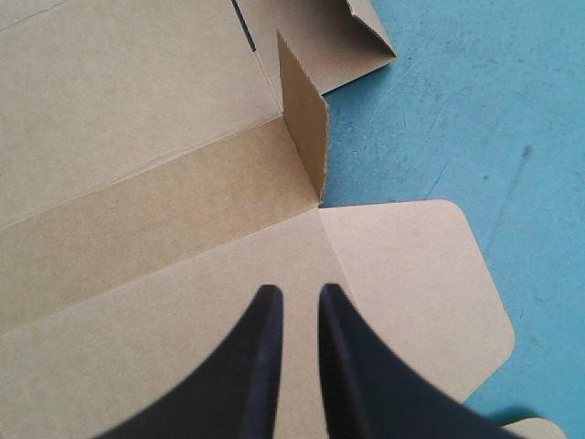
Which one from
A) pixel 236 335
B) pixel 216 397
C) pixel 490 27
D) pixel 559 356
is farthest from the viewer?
pixel 490 27

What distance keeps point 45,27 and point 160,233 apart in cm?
22.6

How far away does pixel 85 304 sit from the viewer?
356mm

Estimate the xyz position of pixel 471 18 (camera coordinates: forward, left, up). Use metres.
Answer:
(0.381, -0.150, 0.150)

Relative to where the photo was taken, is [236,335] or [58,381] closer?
[236,335]

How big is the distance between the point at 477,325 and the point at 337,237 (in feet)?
0.396

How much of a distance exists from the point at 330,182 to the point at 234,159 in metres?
0.082

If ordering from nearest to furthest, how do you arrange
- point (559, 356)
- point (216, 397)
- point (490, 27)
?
point (216, 397) < point (559, 356) < point (490, 27)

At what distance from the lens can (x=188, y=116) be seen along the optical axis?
0.389 meters

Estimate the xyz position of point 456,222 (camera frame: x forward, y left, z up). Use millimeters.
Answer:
(351, -128, -19)

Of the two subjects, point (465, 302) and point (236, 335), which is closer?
point (236, 335)

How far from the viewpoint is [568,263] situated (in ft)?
1.111

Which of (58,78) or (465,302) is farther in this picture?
(58,78)

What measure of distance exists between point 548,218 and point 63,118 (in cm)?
40.8

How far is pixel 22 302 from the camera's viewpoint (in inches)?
14.32

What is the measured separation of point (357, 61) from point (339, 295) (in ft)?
1.020

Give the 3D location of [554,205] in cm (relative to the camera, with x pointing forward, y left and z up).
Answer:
(34.7, -20.0, -0.6)

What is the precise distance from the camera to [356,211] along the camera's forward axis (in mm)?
356

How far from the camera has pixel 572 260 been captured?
1.112 feet

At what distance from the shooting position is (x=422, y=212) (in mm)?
355

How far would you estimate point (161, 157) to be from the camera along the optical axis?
0.385m

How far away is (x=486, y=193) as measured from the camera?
1.160 feet

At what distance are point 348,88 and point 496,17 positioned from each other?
0.135 metres
